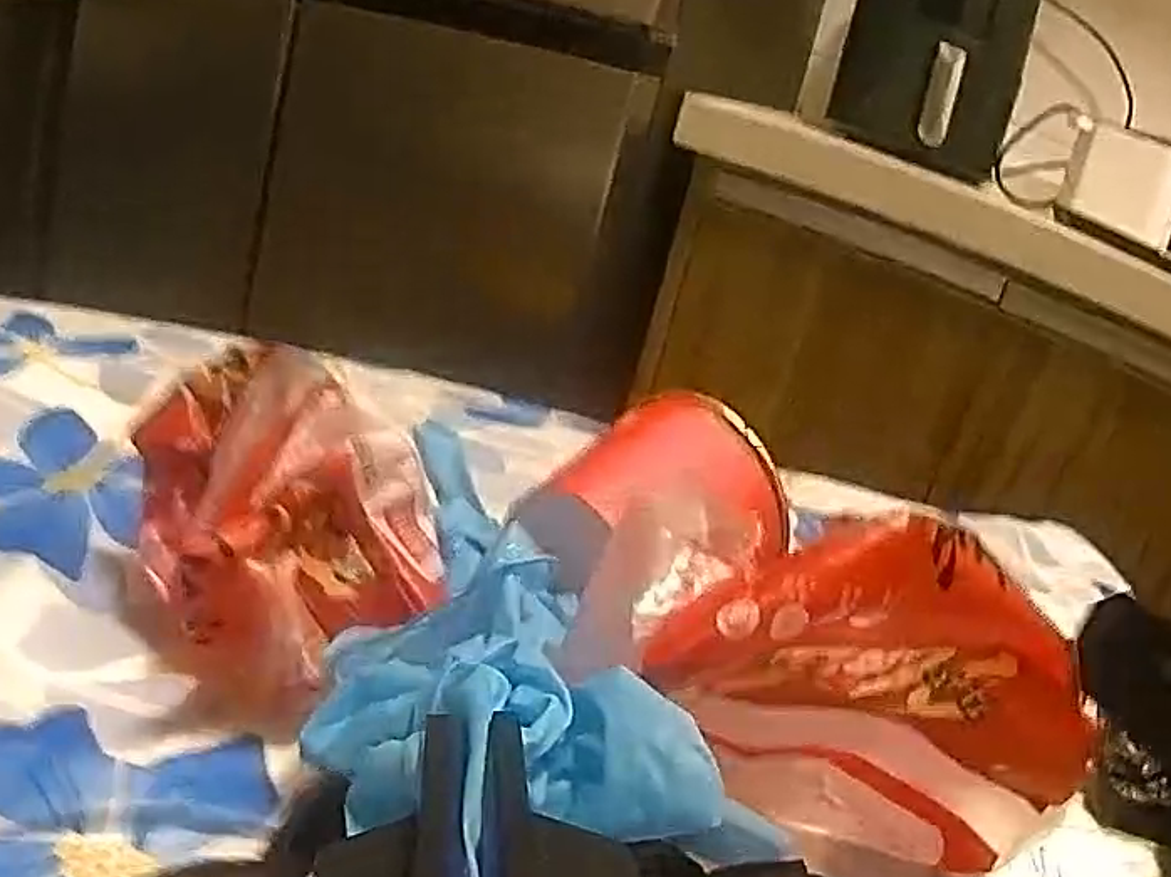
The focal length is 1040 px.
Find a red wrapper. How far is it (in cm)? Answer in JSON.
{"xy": [289, 512], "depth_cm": 24.5}
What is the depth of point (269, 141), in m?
0.99
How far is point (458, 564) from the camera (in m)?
0.29
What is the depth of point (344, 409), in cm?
26.3
